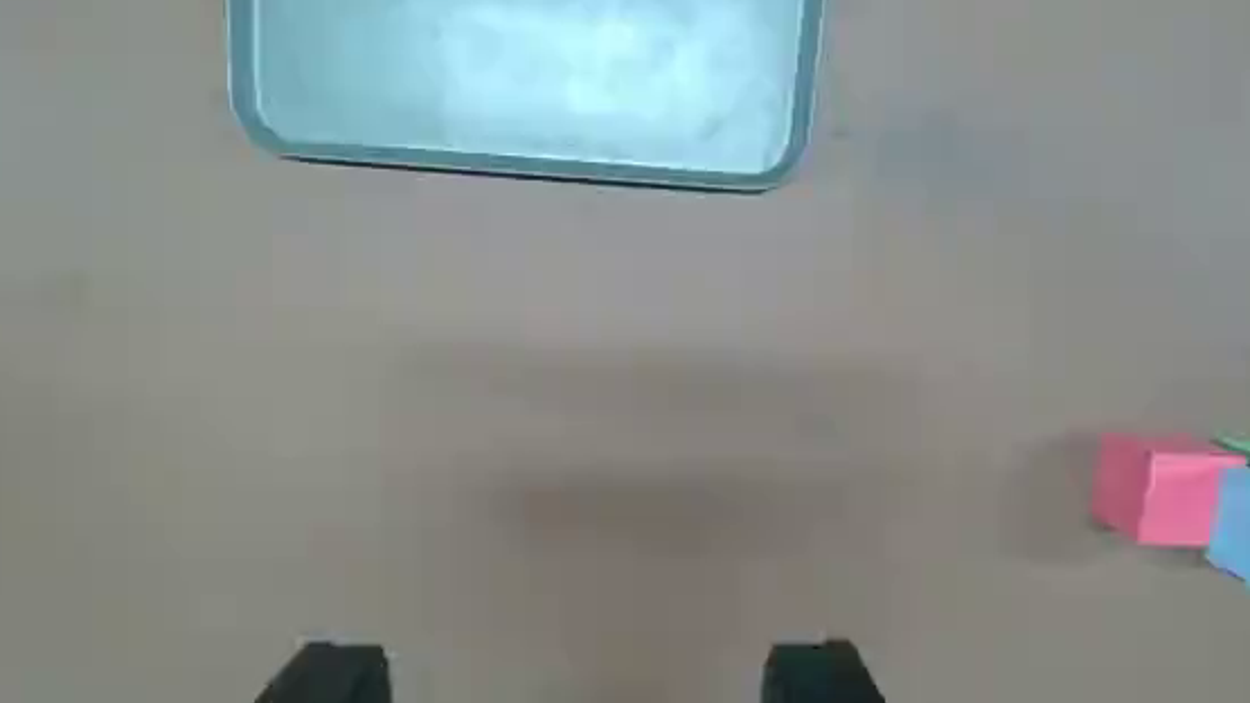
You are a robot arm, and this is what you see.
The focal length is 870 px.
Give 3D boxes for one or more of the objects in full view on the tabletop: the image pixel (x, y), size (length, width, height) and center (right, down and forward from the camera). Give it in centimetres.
pink block: [1163, 490]; [6.6, 6.2, 5.6]; [34.3, 8.4, 55.2] cm

